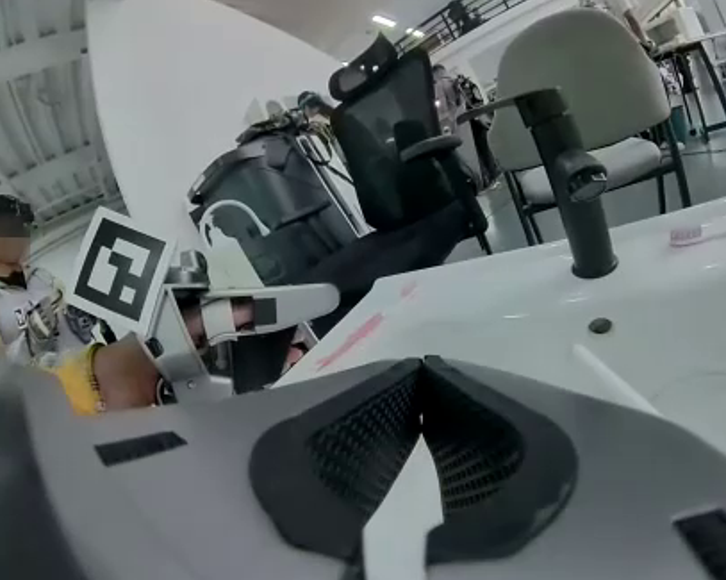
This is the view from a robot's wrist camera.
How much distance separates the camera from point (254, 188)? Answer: 1.040 m
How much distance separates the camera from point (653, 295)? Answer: 0.138 m
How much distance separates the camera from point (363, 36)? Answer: 4.164 m
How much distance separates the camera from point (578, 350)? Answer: 0.160 m
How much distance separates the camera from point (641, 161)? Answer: 0.389 m
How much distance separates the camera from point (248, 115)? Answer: 2.014 m
